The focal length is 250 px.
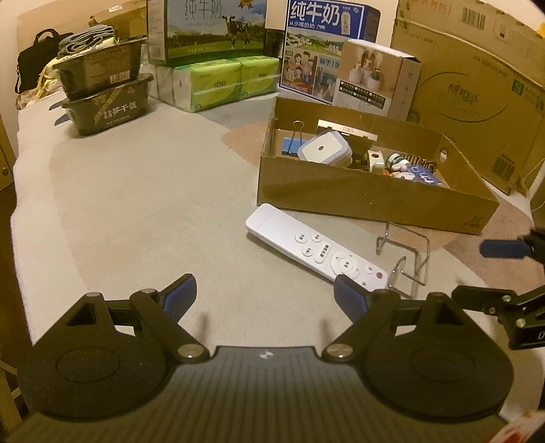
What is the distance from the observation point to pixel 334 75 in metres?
0.530

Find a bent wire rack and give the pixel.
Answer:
(407, 260)

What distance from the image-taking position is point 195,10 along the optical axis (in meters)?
0.378

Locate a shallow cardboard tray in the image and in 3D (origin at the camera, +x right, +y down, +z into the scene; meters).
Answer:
(368,197), at (0.111, -0.020, 0.259)

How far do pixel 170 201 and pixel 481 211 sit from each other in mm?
403

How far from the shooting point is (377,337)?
66 millimetres

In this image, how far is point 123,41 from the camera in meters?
0.859

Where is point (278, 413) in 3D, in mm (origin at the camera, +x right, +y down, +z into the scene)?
(3, 40, 40)

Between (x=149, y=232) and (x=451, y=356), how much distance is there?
263 mm

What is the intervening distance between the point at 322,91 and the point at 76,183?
572 mm

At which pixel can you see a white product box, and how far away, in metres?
(374,85), 0.405 metres

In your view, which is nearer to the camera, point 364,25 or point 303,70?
point 364,25

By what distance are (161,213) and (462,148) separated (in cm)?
60.7

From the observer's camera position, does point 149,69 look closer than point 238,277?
No

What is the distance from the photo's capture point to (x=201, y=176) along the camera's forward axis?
1.049ft

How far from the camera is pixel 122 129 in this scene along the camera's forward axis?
16.55 inches

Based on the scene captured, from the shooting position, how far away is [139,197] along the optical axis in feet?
0.922

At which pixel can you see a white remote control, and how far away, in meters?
(314, 248), 0.230 meters

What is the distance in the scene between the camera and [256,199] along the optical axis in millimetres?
295

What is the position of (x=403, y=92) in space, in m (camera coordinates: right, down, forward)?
(0.272, -0.246, 0.408)

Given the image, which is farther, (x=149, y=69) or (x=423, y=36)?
(x=149, y=69)
